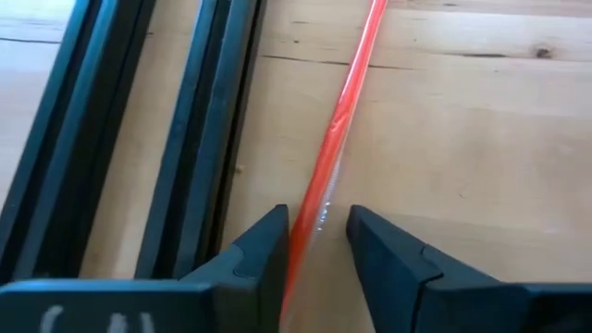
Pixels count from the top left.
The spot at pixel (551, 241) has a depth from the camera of ten centimetres.
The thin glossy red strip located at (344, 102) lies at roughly twelve centimetres from the camera.
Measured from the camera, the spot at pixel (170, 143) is eleven centimetres away.
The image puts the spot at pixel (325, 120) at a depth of twelve centimetres.
